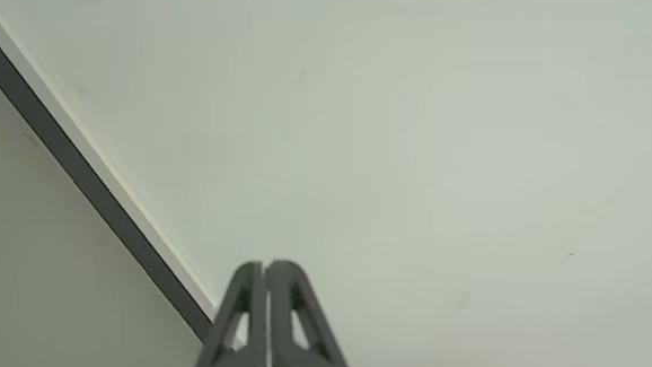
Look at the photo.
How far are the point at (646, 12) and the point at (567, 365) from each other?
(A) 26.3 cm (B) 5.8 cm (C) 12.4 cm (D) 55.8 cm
(D) 55.8 cm
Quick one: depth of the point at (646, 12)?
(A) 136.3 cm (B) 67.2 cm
(B) 67.2 cm
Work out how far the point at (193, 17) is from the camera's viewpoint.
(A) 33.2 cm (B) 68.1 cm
(B) 68.1 cm
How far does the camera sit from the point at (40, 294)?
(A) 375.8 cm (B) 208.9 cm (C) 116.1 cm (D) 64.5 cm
(D) 64.5 cm
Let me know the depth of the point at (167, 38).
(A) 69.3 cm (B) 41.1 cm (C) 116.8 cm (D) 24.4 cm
(A) 69.3 cm
